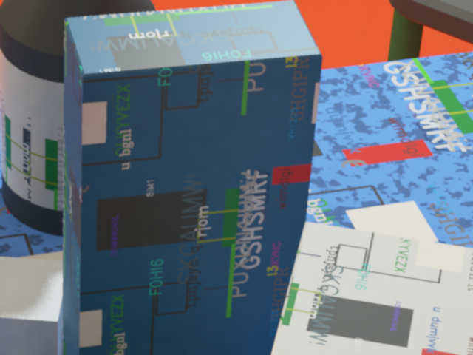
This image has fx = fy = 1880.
How far away from the viewer does point x=177, y=164 sit in inches? -> 26.7 in
Distance of point x=392, y=89 from the lens in inches? -> 38.5 in
closer to camera: point x=314, y=251 or point x=399, y=93? -> point x=314, y=251
Which lies at a shorter distance from the camera: point x=228, y=175 or point x=259, y=1? -> point x=228, y=175
Length of the straight line joining point x=392, y=89 and point x=399, y=93 in inches? -> 0.2 in
how far away is point x=321, y=46 from point x=177, y=164
Use inches. -> 68.2 in
What is the depth value of point x=321, y=46 in inches? -> 94.4 in
